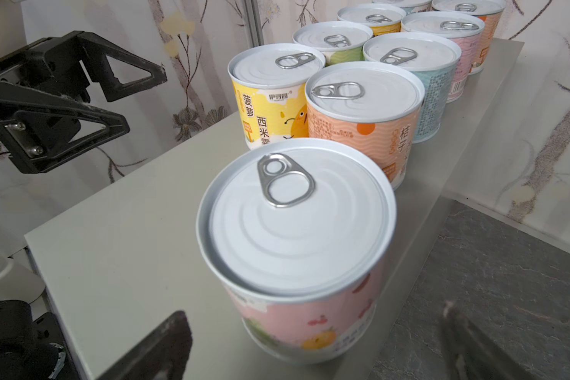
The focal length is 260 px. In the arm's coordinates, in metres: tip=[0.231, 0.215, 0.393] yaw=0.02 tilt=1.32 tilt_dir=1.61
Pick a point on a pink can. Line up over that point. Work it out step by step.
Pink can: pixel (297, 213)
Going straight down, the gripper lands at: (311, 326)
Offset right in the picture ≈ -0.003 m
Offset up in the picture ≈ 0.029 m
Picture right, in the arm's axes = (cos(yaw), sin(yaw)) = (cos(0.02), sin(0.02)) = (1.000, 0.020)
Picture up, in the arm's axes = (-sin(yaw), cos(yaw)) = (-0.020, 1.000)
Move = offset right × picture right + offset up × picture up = -0.003 × (1.000, 0.020) + 0.029 × (-0.020, 1.000) = (-0.004, 0.029) m
Goal = tip + move = (0.231, 0.215) + (-0.004, 0.029) = (0.227, 0.244) m
Length of the move = √((-0.004)² + 0.029²) = 0.029 m
Lined up before the move (within 0.02 m)? 0.029 ≥ 0.02, so no
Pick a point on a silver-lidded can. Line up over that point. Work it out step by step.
Silver-lidded can: pixel (338, 39)
Going straight down, the gripper lands at: (311, 326)
Offset right in the picture ≈ 0.027 m
Offset up in the picture ≈ 0.223 m
Picture right, in the arm's axes = (cos(yaw), sin(yaw)) = (cos(0.02), sin(0.02)) = (1.000, 0.020)
Picture up, in the arm's axes = (-sin(yaw), cos(yaw)) = (-0.020, 1.000)
Move = offset right × picture right + offset up × picture up = 0.027 × (1.000, 0.020) + 0.223 × (-0.020, 1.000) = (0.023, 0.224) m
Goal = tip + move = (0.231, 0.215) + (0.023, 0.224) = (0.254, 0.439) m
Length of the move = √(0.023² + 0.224²) = 0.225 m
Lined up before the move (within 0.02 m)? 0.225 ≥ 0.02, so no
